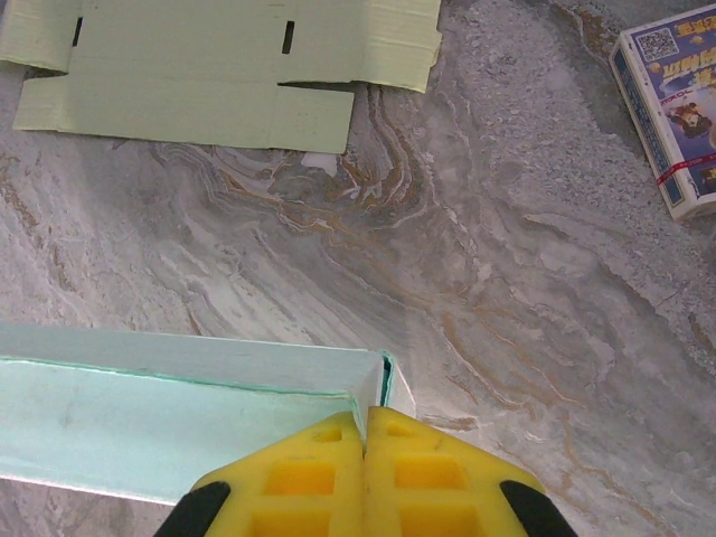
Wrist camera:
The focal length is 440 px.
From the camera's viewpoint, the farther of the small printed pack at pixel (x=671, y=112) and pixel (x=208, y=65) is pixel (x=208, y=65).
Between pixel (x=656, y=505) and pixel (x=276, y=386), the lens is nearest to pixel (x=276, y=386).
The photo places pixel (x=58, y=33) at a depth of 28.0 cm.
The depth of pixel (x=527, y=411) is 19.1 cm.
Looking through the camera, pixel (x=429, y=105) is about 23.0 cm away.
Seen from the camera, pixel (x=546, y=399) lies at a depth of 19.1 cm.
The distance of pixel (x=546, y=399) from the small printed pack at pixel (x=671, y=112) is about 13.6 cm.
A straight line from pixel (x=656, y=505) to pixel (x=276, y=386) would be 17.3 cm long.
